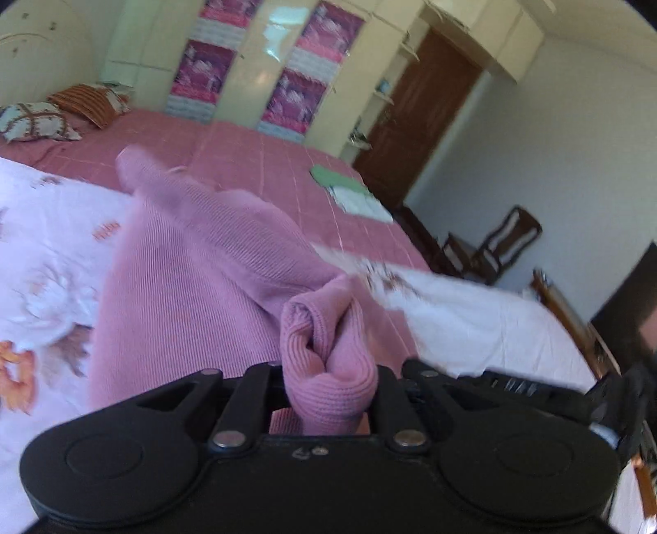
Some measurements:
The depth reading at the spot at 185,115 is 185 cm.
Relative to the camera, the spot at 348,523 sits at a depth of 4 cm.
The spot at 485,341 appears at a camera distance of 44 cm.
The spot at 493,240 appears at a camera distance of 232 cm.
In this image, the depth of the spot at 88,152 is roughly 84 cm.
